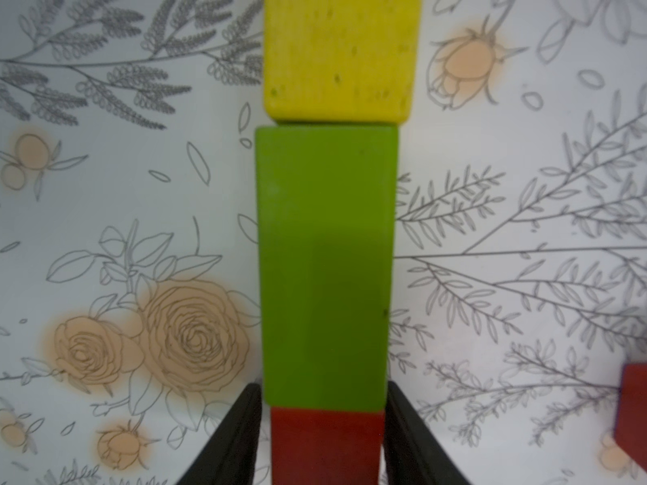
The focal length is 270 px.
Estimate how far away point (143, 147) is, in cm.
8.6
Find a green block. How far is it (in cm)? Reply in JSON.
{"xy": [326, 268], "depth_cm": 6.0}
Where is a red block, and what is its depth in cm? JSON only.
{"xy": [326, 445], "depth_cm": 7.4}
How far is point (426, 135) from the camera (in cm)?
8.1
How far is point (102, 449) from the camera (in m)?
0.11
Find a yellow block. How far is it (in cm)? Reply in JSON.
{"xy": [338, 58], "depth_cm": 5.2}
